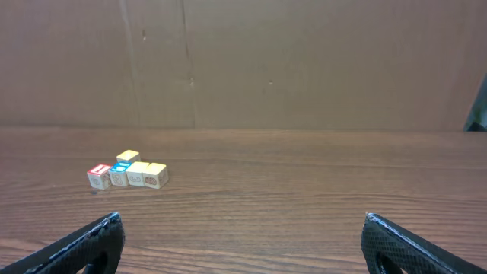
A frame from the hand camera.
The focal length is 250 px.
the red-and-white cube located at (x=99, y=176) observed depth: 41.1 centimetres
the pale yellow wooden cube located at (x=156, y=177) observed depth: 41.0 centimetres
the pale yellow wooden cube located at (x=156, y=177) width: 4.0 centimetres
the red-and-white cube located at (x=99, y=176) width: 3.6 centimetres
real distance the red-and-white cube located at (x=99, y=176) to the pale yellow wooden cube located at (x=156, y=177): 9.7 centimetres
